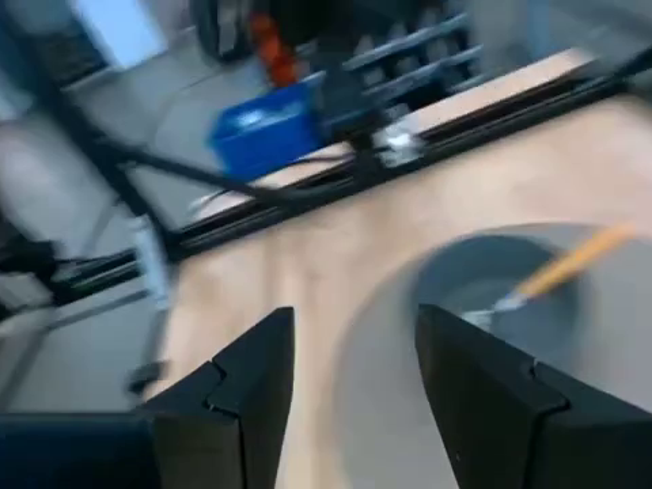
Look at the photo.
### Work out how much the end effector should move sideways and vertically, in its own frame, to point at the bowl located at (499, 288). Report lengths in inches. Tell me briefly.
It's 7.3 inches right and 5.9 inches down.

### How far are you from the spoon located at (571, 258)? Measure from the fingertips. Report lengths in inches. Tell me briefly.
Around 13.7 inches to the spoon located at (571, 258).

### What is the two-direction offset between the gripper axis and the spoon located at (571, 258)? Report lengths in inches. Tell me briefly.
Move 8.5 inches right and 3.5 inches down.

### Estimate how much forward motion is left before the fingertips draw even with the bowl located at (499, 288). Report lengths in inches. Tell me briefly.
The bowl located at (499, 288) is 12.8 inches ahead.

